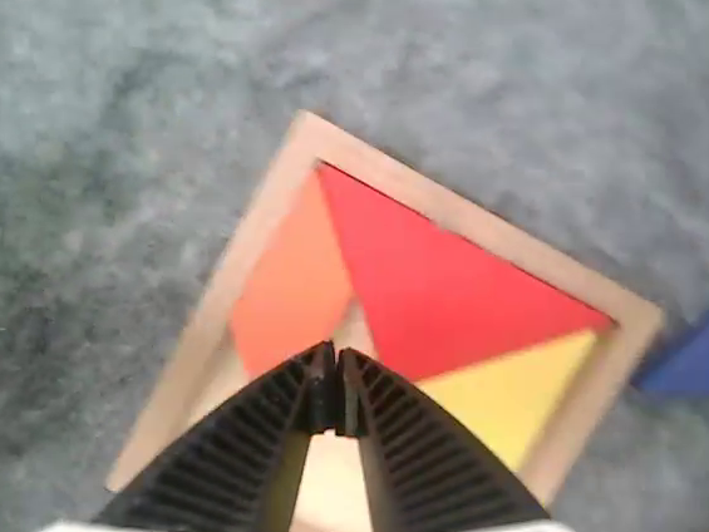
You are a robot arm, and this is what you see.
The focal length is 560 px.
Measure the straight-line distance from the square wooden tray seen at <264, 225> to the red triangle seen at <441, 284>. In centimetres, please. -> ~5.2 centimeters
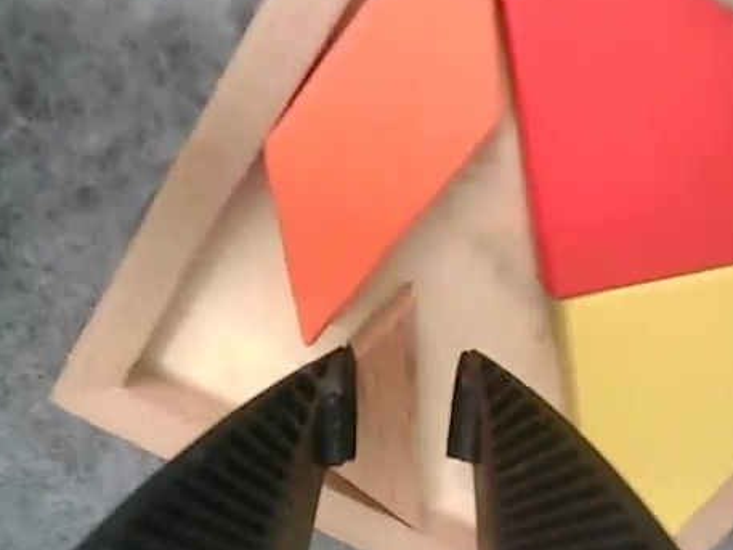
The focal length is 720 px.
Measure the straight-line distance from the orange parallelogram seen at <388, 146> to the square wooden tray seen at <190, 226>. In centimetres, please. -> ~3.4 centimeters
